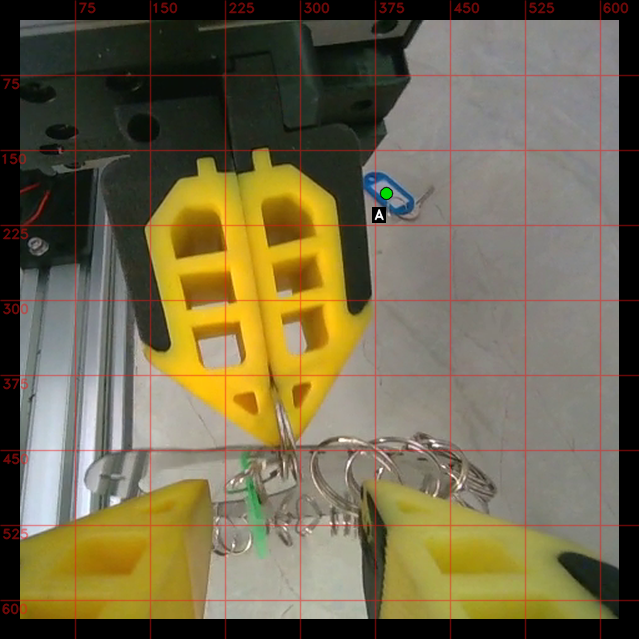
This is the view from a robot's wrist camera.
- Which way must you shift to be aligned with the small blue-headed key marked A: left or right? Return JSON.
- {"result": "right"}
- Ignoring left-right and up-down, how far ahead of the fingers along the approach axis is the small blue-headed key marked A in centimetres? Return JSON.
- {"result_cm": 31.7}
